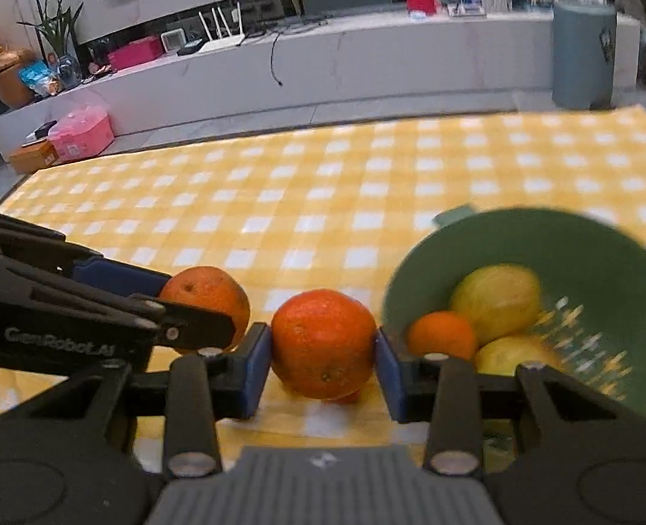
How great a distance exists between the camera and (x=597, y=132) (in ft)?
1.681

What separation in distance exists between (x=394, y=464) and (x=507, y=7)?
6.392 ft

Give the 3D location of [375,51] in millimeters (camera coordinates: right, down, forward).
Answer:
(206, -828, 1614)

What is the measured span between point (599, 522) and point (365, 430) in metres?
0.264

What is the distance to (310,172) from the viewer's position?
22.03 inches

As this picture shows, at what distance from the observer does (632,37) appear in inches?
52.09

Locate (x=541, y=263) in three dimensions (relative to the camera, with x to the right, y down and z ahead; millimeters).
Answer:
(166, 3, 312)

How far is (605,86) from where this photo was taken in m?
1.310

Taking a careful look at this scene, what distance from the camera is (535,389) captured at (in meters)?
0.082

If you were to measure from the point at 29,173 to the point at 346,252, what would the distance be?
2.371m

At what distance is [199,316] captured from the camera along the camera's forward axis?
0.171 metres

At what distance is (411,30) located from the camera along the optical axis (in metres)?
1.534

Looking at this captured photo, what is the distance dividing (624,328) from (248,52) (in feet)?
5.790

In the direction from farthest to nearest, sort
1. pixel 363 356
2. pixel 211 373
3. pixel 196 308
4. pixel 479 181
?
pixel 479 181 → pixel 196 308 → pixel 363 356 → pixel 211 373

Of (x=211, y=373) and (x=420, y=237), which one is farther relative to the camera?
(x=420, y=237)

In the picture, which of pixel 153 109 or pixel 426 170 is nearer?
pixel 426 170

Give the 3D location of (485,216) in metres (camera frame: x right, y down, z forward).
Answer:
(0.118, -0.032, 0.308)

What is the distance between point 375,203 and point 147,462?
1.127 feet

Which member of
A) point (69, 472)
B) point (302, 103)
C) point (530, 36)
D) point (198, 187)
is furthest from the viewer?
point (302, 103)

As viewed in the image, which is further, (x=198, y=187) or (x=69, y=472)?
(x=198, y=187)

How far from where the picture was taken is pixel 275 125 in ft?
5.721

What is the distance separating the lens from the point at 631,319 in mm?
260

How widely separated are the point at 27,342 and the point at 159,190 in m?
0.547
